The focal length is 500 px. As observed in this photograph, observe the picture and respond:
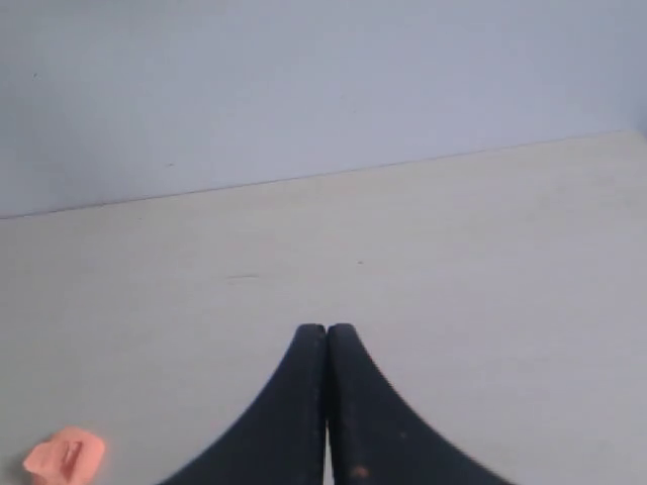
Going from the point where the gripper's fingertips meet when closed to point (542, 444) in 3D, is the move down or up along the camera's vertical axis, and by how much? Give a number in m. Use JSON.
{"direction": "down", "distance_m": 0.127}

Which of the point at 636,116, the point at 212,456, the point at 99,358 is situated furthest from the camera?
the point at 636,116

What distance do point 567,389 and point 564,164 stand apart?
0.286 metres

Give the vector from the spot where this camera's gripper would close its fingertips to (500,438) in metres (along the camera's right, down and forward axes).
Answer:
(0.131, 0.125, 0.252)

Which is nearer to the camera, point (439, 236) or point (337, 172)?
point (439, 236)

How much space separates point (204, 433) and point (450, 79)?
0.411m

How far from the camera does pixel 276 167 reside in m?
0.586

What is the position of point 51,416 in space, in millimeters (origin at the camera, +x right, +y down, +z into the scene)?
(-223, 159, 414)

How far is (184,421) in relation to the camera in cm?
40.4

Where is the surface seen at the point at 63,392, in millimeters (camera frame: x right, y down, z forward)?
(-220, 144, 429)

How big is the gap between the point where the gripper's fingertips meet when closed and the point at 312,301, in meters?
0.357

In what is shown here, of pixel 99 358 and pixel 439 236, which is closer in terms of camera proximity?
pixel 99 358

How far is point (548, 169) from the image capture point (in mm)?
576

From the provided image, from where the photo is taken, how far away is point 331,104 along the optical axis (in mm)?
533

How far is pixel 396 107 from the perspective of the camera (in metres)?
0.544

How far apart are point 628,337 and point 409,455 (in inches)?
17.13

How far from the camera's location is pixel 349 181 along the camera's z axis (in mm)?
591

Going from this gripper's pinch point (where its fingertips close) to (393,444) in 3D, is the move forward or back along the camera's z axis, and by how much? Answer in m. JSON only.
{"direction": "back", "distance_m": 0.051}

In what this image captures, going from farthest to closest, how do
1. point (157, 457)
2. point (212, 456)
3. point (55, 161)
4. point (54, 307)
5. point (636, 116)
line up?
point (636, 116), point (55, 161), point (54, 307), point (157, 457), point (212, 456)

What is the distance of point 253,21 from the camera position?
46.1 cm

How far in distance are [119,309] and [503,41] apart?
461mm

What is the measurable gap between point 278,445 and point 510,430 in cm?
36.1

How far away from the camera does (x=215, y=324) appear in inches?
18.33

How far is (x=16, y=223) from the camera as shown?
588 mm

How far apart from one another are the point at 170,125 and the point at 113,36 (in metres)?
0.103

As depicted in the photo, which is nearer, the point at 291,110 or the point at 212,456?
the point at 212,456

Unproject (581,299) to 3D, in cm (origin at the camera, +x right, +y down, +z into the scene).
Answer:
(23.3, 6.8, 45.1)
